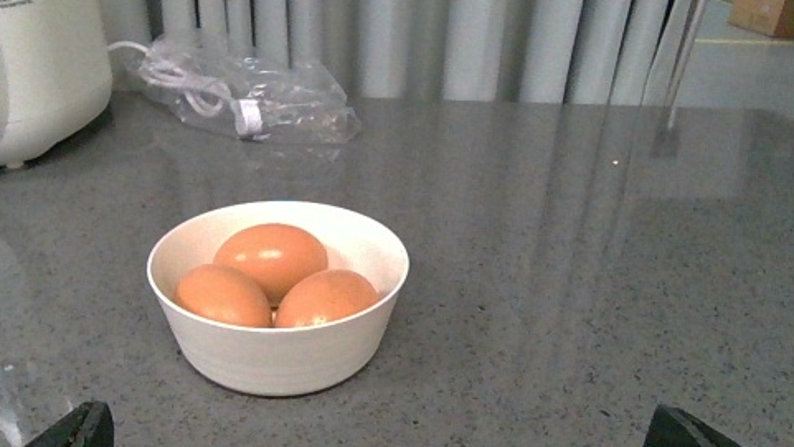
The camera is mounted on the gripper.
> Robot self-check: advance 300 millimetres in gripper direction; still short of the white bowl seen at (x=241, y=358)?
No
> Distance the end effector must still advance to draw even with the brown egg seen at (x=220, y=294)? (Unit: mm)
166 millimetres
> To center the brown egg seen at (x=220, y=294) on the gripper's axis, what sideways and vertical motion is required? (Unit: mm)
Left 49 millimetres; down 79 millimetres
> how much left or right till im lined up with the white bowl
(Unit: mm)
Left 39 millimetres
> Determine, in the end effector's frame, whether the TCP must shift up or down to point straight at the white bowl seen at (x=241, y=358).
Down
